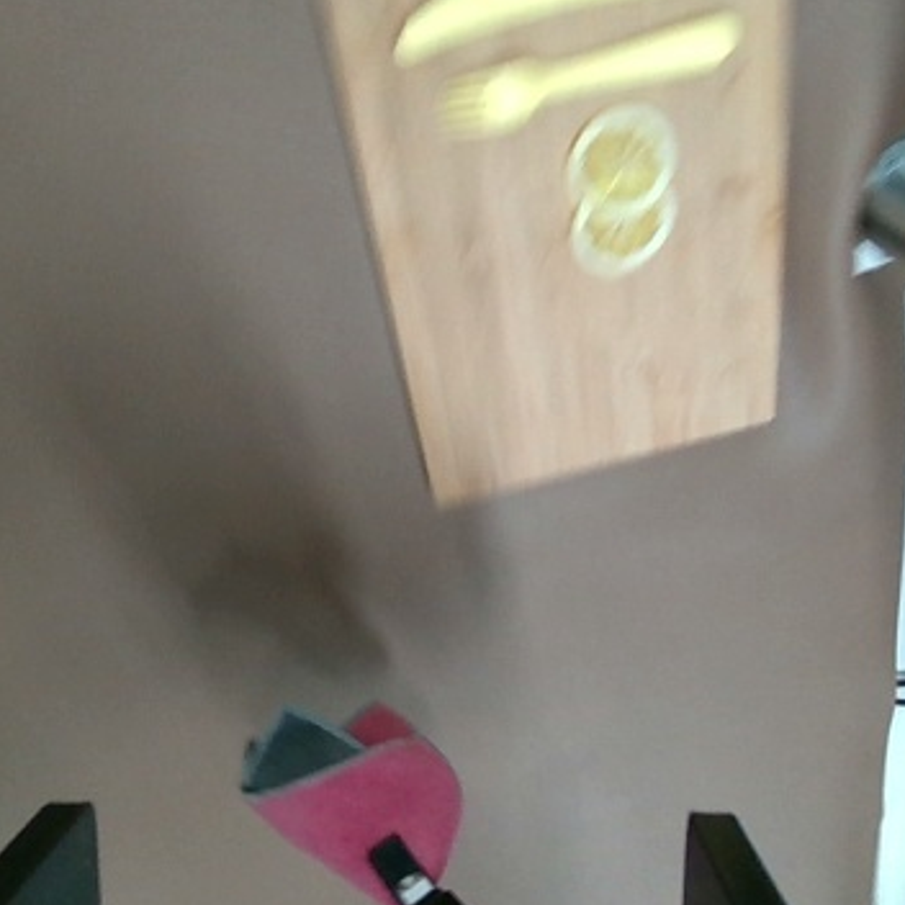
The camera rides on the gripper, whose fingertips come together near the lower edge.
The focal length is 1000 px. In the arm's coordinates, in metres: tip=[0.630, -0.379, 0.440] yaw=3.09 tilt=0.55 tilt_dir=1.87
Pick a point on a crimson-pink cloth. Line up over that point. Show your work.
Crimson-pink cloth: pixel (340, 811)
Where the gripper would land: (259, 147)
Offset right in the image ≈ -0.003 m
Offset up in the image ≈ -0.311 m
Image right, in the arm's axes = (cos(yaw), sin(yaw)) = (cos(3.09), sin(3.09)) = (-0.999, 0.052)
Image up, in the arm's axes = (-sin(yaw), cos(yaw)) = (-0.052, -0.999)
Move = offset right × image right + offset up × image up = -0.003 × (-0.999, 0.052) + (-0.311) × (-0.052, -0.999) = (0.019, 0.311) m
Target = tip + move = (0.630, -0.379) + (0.019, 0.311) = (0.649, -0.068) m
Length of the move = √(0.019² + 0.311²) = 0.312 m
Already lined up (within 0.02 m)? 0.312 ≥ 0.02, so no
